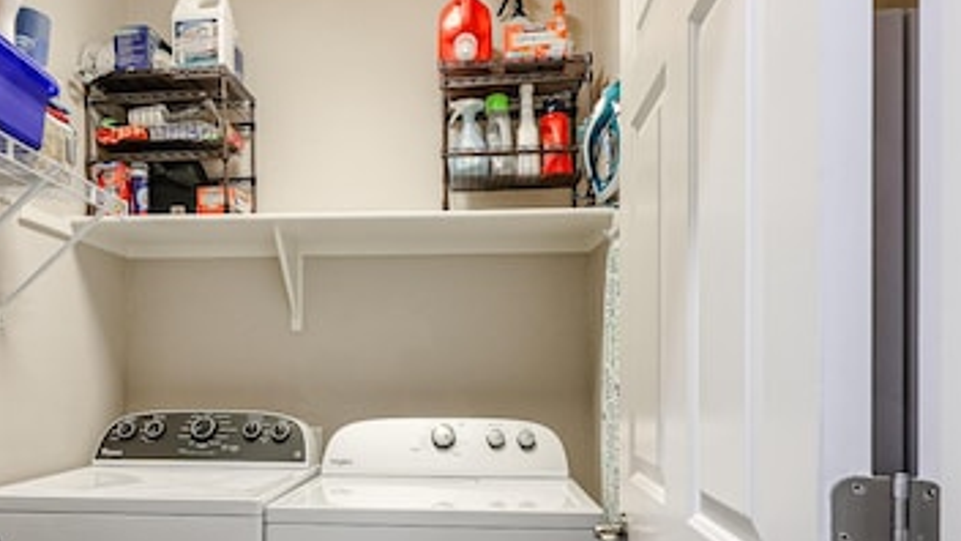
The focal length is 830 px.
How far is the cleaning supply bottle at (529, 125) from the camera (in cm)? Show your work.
Endpoints: (528, 83), (528, 180)
True span: about 27.8 cm
Span in pixels = 180 - 83 = 97 px
Distance = focal length * true span / span in pixels = 830 * 27.8 / 97 = 237.9 cm
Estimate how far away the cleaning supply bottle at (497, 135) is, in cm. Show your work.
Endpoints: (497, 91), (502, 179)
True span: about 25.4 cm
Span in pixels = sqrt((502 - 497)^2 + (179 - 91)^2) = 88 px
Distance = focal length * true span / span in pixels = 830 * 25.4 / 88 = 239.6 cm
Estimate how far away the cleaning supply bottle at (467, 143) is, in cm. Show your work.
Endpoints: (464, 98), (469, 188)
True span: about 26.0 cm
Span in pixels = sqrt((469 - 464)^2 + (188 - 98)^2) = 90 px
Distance = focal length * true span / span in pixels = 830 * 26.0 / 90 = 239.8 cm
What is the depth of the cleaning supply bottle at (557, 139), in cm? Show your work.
Endpoints: (555, 97), (559, 180)
True span: about 23.5 cm
Span in pixels = sqrt((559 - 555)^2 + (180 - 97)^2) = 83 px
Distance = focal length * true span / span in pixels = 830 * 23.5 / 83 = 235.0 cm
